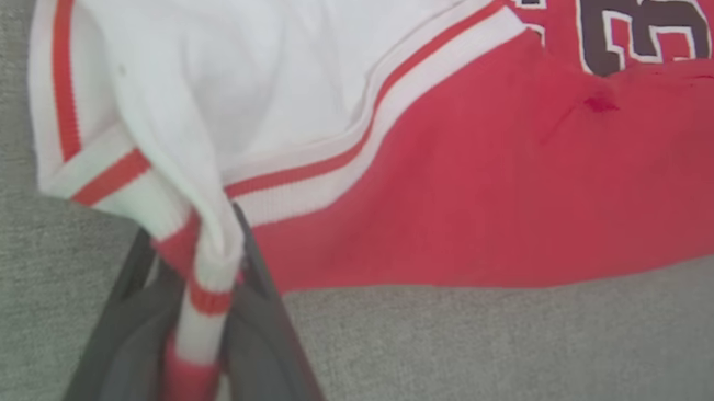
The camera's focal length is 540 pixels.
Tell me the distance from the viewpoint to the surface at x=691, y=55. In centimeters, please. Answer: 25.9 cm
What's the depth to the surface at x=459, y=334? In centimeters, please. Answer: 19.6 cm
What distance separates the surface at x=630, y=45 from the camera? In centimeters, please. Answer: 24.0 cm
From the camera, how far is the surface at x=440, y=176? In centimeters, please. Answer: 17.3 cm
What's the distance to the surface at x=635, y=139 from the camera position? In centimeters, please. Answer: 22.9 cm
How far does the camera sit from the surface at x=563, y=237? In centimeters, please. Answer: 21.1 cm
I'm checking: the surface at x=382, y=284 further than 7 cm from the camera? True or false? Answer: true
